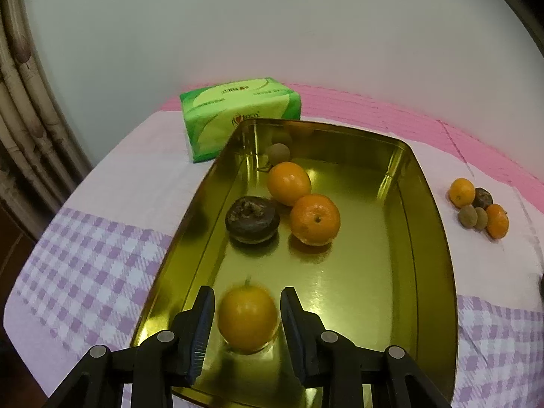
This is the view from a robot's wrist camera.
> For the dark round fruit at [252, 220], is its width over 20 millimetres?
Yes
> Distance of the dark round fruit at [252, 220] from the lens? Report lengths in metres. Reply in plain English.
The dark round fruit at [252, 220] has a depth from the camera of 0.170 metres.
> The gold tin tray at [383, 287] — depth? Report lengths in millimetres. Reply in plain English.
The range from the camera to the gold tin tray at [383, 287] is 151 millimetres.
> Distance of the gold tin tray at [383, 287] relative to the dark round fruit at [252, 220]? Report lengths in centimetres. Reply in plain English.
Measured point to point, the dark round fruit at [252, 220] and the gold tin tray at [383, 287] are 11.5 centimetres apart.
